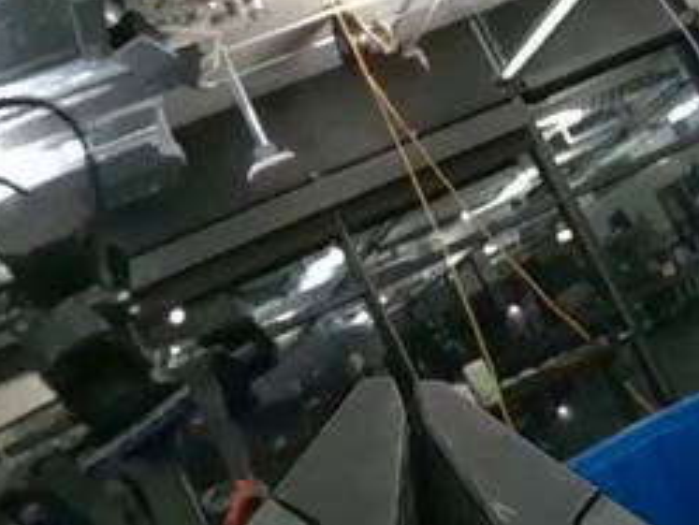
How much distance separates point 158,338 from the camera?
0.559 metres

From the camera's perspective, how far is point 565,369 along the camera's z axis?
5.291 meters

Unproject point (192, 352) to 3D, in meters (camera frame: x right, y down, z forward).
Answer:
(-0.094, 0.054, 0.547)

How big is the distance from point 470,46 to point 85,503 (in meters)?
5.378

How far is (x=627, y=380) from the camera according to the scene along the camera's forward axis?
5.284 m

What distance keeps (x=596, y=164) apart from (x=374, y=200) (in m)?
1.354

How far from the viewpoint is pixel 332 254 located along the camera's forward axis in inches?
213.20

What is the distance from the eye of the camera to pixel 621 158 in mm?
5496

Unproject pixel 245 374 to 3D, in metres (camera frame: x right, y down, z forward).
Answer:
(-0.065, 0.070, 0.571)

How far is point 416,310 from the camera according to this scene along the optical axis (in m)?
5.367

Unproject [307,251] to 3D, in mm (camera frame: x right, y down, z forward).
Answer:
(-251, -67, 5422)

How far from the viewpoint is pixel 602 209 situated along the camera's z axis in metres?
5.443

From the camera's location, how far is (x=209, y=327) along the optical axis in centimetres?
56.4

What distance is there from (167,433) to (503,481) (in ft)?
1.591

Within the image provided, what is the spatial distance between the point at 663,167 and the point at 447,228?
1.352 metres

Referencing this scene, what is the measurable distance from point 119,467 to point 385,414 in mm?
467

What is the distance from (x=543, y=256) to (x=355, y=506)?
17.937 feet

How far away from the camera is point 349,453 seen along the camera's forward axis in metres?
0.082
